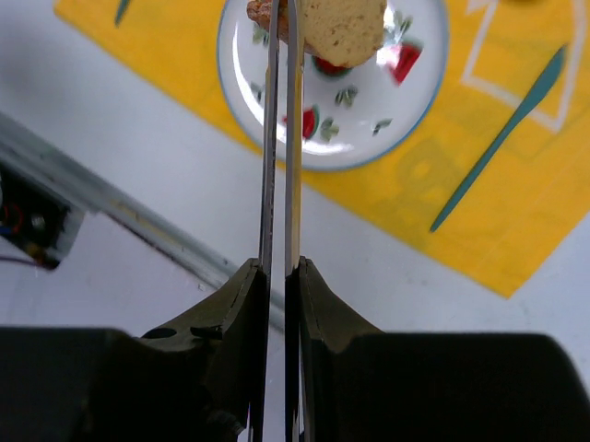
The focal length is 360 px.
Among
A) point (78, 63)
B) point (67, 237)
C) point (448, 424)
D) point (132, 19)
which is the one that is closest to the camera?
point (448, 424)

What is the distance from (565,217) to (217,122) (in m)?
0.352

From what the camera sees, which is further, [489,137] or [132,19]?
[132,19]

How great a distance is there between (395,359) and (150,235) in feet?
1.459

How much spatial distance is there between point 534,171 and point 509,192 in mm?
27

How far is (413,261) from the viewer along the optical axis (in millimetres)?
379

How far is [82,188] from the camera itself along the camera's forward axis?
446 mm

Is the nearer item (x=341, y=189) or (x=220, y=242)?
(x=341, y=189)

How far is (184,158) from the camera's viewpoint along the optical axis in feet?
1.299

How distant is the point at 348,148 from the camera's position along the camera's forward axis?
0.350 m

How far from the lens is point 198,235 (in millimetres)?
420

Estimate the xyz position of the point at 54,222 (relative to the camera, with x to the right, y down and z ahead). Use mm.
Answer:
(-300, -5, 446)

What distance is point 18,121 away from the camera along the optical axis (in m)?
0.423

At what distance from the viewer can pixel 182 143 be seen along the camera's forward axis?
39.1 centimetres

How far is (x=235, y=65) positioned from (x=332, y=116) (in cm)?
10.6

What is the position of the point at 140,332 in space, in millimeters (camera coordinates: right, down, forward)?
(-205, 141, 475)

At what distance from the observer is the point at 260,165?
381 millimetres
